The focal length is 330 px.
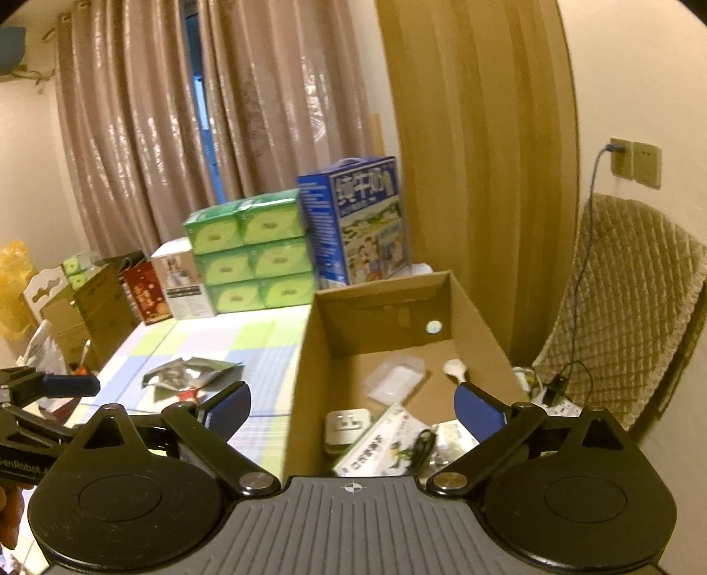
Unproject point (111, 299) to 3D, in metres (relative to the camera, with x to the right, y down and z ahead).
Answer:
(-1.132, -0.028, 1.259)

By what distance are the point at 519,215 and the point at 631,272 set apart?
0.343 m

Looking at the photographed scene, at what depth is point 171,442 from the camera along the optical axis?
0.073 m

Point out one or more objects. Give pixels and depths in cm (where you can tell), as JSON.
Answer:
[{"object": "black cable", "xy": [421, 442]}, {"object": "white plug", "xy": [347, 424], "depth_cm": 39.3}, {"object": "open cardboard box", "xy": [305, 354], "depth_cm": 38.8}, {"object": "white spoon", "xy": [455, 368], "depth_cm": 45.4}, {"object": "quilted chair", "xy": [619, 309], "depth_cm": 55.5}, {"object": "silver foil pouch", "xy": [190, 371], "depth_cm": 52.4}]

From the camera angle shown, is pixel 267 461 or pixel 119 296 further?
pixel 119 296

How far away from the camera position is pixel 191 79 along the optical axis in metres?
1.212

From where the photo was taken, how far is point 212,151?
1.415 meters

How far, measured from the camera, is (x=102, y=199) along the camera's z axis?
1.524m

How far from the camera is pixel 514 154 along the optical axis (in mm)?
693

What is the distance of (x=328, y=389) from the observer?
18.48 inches

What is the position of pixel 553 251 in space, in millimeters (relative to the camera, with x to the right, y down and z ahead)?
(584, -157, 820)

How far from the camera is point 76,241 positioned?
5.169ft

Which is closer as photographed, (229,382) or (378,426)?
(378,426)

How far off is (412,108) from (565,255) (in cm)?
60.4

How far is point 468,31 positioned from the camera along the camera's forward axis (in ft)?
1.775

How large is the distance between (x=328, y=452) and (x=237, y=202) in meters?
0.550

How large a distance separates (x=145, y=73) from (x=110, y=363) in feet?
5.066

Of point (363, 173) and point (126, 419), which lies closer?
point (126, 419)
